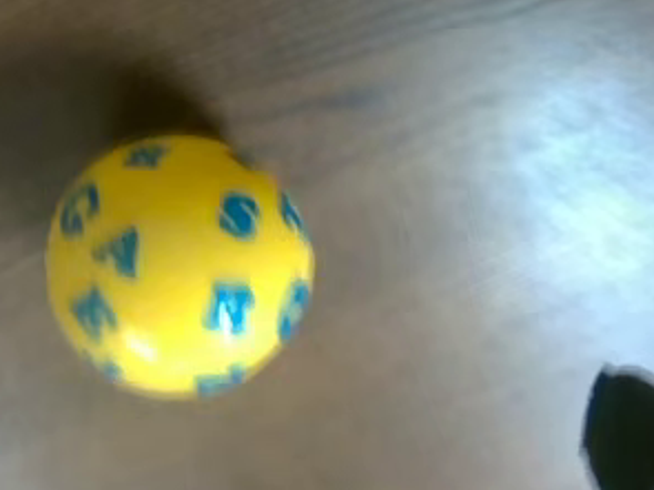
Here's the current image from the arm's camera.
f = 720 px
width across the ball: 5.9 cm.
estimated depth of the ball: 15.2 cm.
